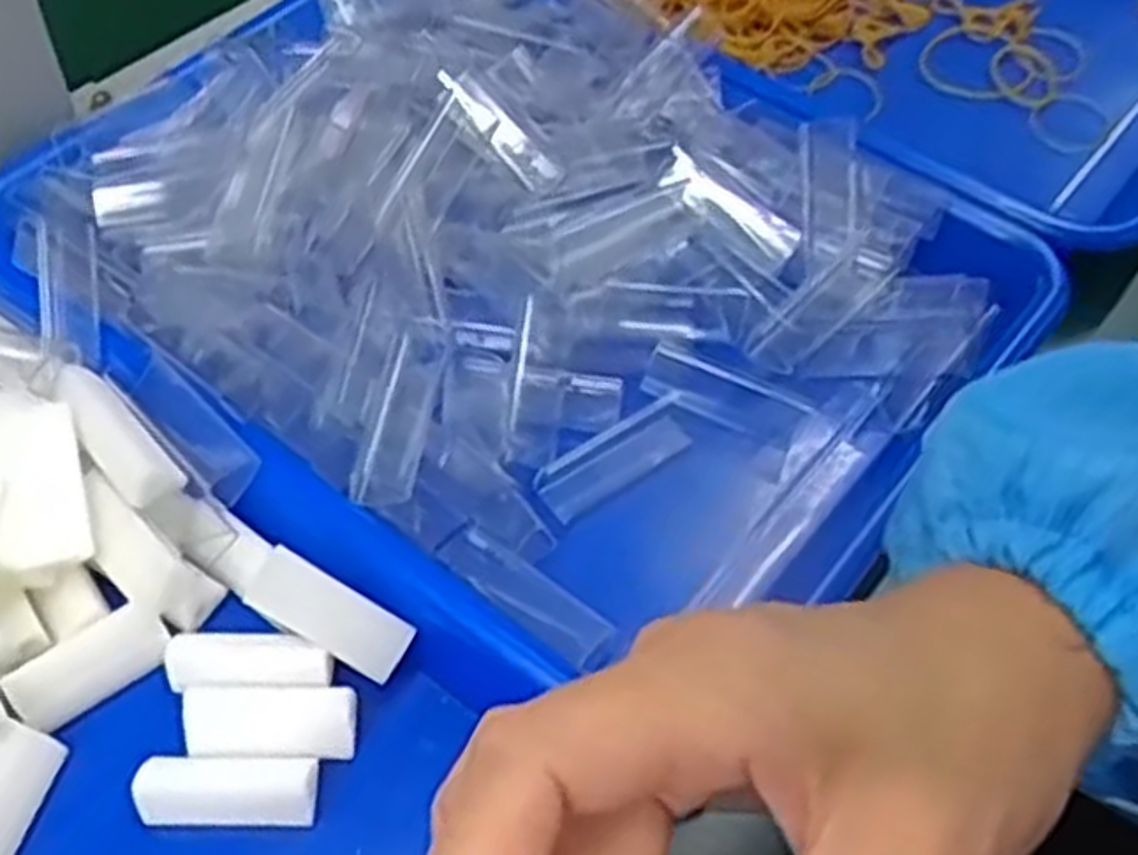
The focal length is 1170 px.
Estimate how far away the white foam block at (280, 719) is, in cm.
32.1
